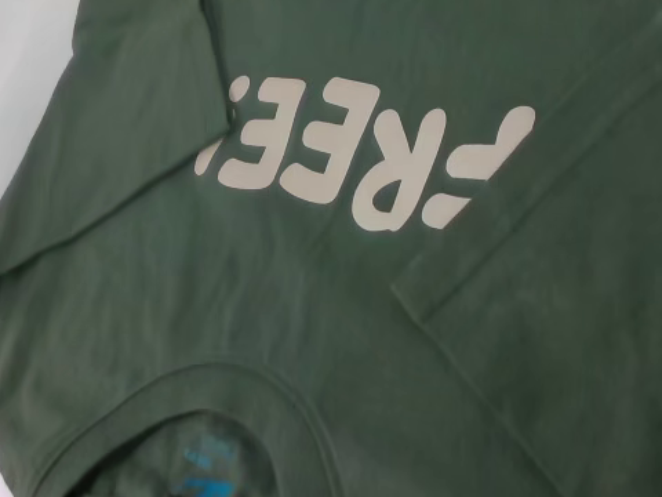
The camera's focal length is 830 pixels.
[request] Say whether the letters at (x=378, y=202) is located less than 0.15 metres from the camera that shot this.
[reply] Nope.
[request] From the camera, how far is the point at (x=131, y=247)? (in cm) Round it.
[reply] 42 centimetres.
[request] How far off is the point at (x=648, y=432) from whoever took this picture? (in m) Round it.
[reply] 0.23 metres.
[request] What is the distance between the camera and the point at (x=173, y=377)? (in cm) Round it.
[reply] 36 centimetres.
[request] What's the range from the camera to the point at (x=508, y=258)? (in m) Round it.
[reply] 0.28 metres.
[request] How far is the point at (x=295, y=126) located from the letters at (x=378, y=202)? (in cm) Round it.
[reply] 7 centimetres.
